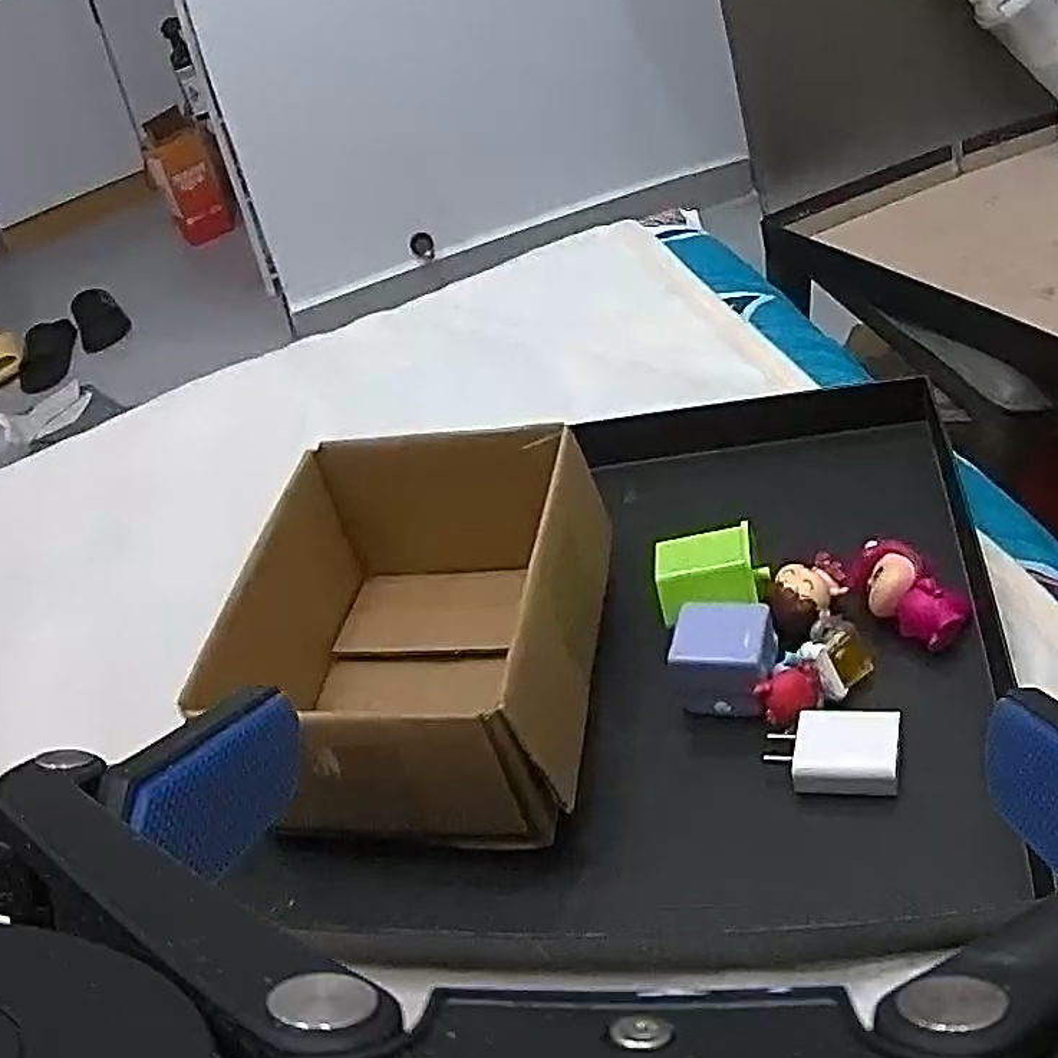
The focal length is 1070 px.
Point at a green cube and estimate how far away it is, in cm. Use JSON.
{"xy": [705, 570], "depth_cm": 53.4}
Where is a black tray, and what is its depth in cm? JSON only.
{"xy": [755, 869], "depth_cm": 44.7}
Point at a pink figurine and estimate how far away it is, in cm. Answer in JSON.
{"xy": [913, 592], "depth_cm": 52.3}
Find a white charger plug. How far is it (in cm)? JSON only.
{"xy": [844, 754], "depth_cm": 46.4}
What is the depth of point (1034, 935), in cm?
6.2
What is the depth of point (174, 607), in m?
0.669
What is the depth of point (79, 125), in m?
2.640
